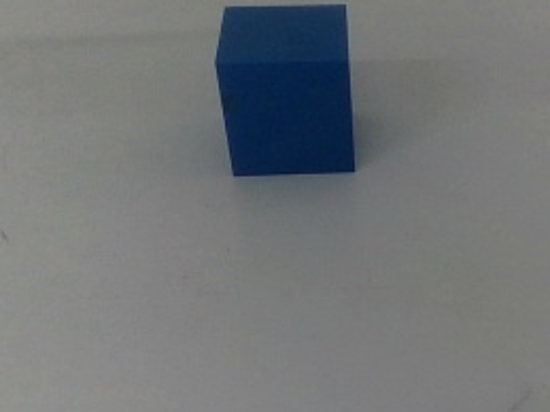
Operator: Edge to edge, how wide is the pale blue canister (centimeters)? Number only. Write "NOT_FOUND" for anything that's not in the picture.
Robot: NOT_FOUND
Operator: Point to the blue cube. Write "NOT_FOUND" for anything that's not in the picture.
Robot: 289,90
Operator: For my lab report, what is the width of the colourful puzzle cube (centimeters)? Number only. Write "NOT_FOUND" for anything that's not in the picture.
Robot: NOT_FOUND
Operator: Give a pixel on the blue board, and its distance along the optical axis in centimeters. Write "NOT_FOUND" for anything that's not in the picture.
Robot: NOT_FOUND
